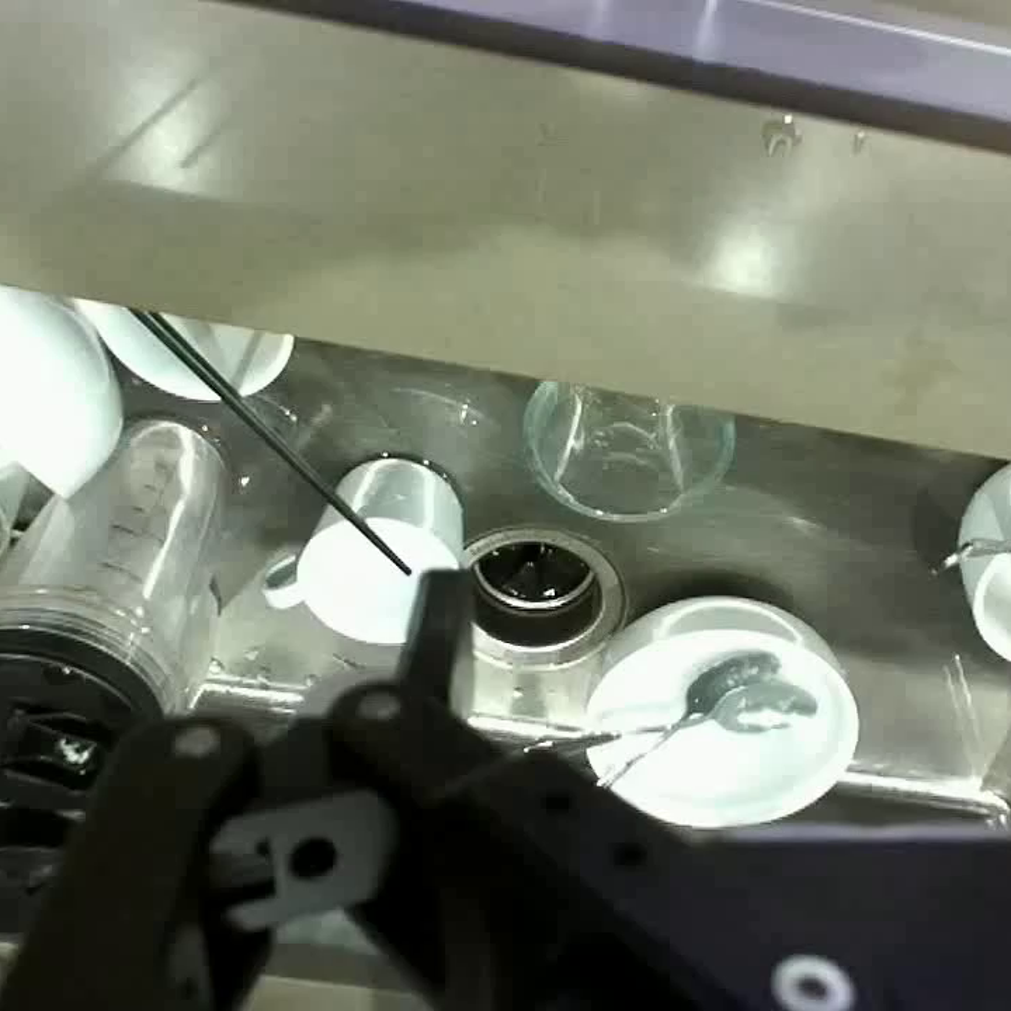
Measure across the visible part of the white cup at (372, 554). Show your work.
True size ≈ 10.4 cm
Opposite edges: (322, 623), (435, 470)
Apparent size = √((435 − 322)² + (623 − 470)²) = 190 px
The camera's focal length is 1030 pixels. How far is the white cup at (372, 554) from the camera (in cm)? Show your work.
Distance from the camera = focal length × true size / apparent size = 1030 × 10.4 / 190 = 56.4 cm
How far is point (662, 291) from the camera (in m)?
0.31
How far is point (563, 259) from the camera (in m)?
0.30
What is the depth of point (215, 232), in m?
0.30
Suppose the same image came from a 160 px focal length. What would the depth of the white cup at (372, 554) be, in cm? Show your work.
Distance from the camera = focal length × true size / apparent size = 160 × 10.4 / 190 = 8.8 cm
